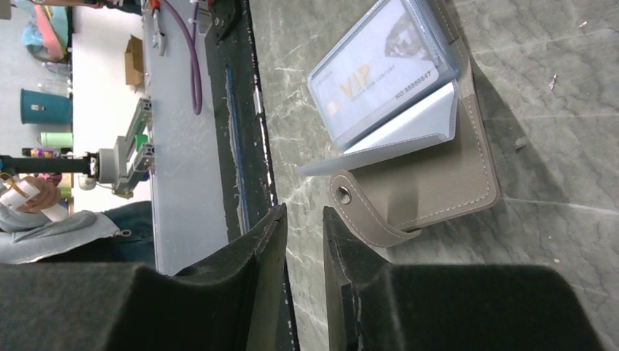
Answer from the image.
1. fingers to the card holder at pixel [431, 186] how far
about 66 mm
